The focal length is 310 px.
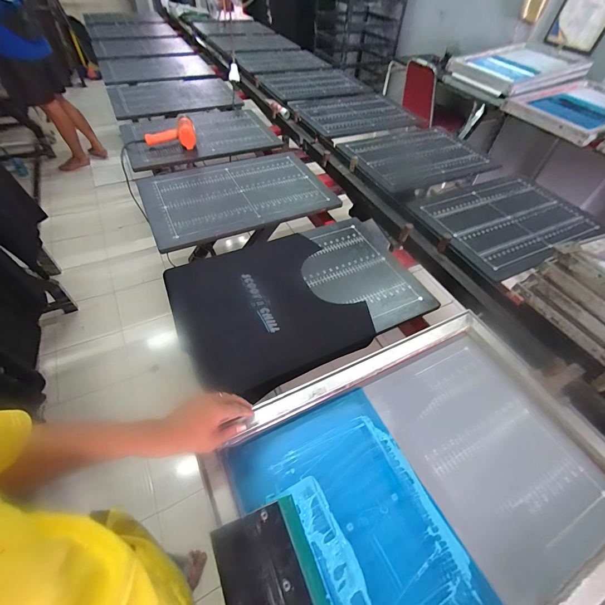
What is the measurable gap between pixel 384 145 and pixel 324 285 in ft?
2.874

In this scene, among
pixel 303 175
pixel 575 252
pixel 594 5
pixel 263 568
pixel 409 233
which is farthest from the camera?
pixel 594 5

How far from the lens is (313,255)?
0.864m

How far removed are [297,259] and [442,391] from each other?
472 millimetres

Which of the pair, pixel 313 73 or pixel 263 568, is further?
pixel 313 73

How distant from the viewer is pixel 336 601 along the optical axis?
1.412ft

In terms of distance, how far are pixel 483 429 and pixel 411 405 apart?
0.433 ft

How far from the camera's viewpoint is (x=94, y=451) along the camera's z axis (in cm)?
41.1

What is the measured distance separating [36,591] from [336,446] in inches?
16.64

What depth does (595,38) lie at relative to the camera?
65.43 inches

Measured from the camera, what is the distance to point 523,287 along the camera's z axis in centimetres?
70.5

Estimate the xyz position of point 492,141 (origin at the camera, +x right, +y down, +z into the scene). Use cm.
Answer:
(132.1, -112.0, 216.2)

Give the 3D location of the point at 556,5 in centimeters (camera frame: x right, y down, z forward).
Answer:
(141.4, -165.3, 173.1)

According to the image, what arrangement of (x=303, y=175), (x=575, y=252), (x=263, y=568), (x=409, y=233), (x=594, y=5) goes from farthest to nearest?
(x=594, y=5) → (x=303, y=175) → (x=409, y=233) → (x=575, y=252) → (x=263, y=568)

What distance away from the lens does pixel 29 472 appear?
1.274ft

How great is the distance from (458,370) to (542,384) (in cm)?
15.4

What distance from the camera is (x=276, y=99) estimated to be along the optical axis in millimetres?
1413

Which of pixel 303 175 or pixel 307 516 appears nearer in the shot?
pixel 307 516

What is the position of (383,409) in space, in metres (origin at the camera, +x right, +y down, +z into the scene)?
(0.158, 0.209, 0.607)

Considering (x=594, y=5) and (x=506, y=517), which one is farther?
(x=594, y=5)

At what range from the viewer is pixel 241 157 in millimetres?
1239

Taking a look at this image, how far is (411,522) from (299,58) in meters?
2.356

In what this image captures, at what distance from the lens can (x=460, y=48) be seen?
2.148 meters
